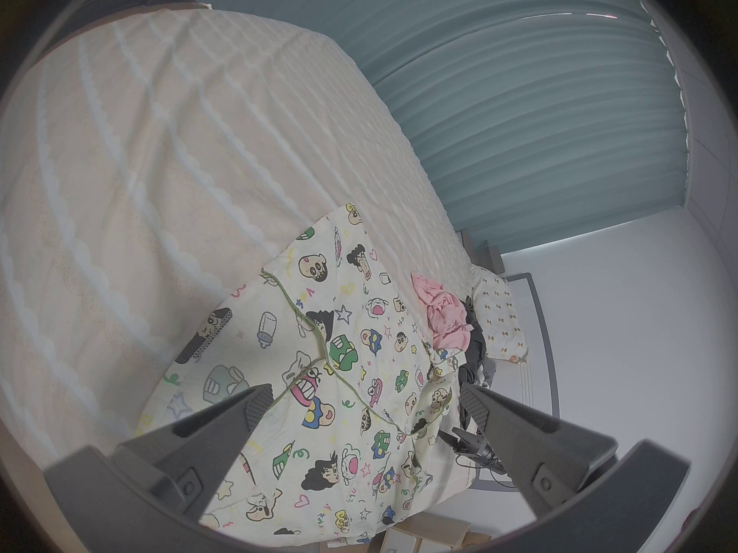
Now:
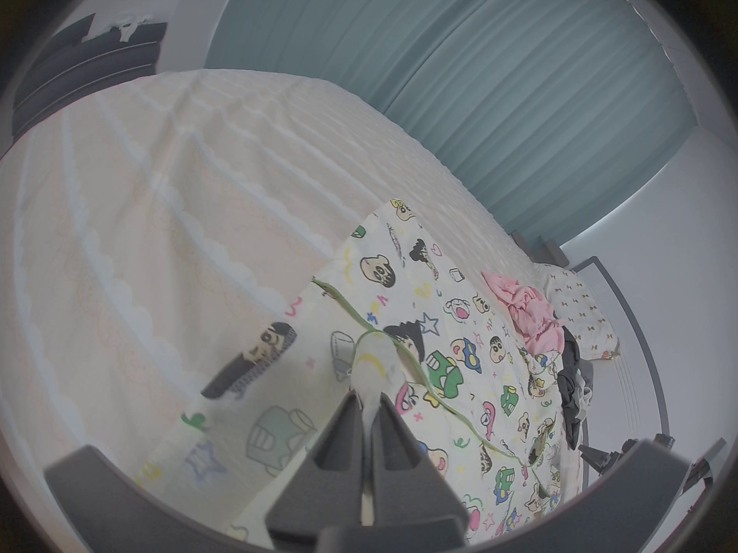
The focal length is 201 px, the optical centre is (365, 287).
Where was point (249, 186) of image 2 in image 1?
[217, 192]
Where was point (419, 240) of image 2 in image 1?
[359, 245]
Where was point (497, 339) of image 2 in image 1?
[402, 334]
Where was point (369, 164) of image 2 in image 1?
[334, 158]
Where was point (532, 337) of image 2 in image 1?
[440, 335]
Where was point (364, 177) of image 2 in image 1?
[323, 176]
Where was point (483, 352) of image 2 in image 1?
[389, 342]
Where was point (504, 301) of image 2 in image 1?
[424, 302]
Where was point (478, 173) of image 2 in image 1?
[447, 167]
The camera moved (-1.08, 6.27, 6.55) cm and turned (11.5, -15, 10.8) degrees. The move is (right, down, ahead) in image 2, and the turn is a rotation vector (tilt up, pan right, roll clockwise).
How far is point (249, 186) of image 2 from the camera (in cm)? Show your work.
In image 1: (217, 192)
Lens distortion: too large to triangulate
Estimated depth: about 17.0 cm
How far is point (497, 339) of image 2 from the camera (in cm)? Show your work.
In image 1: (402, 334)
Lens distortion: too large to triangulate
Estimated depth: about 28.5 cm
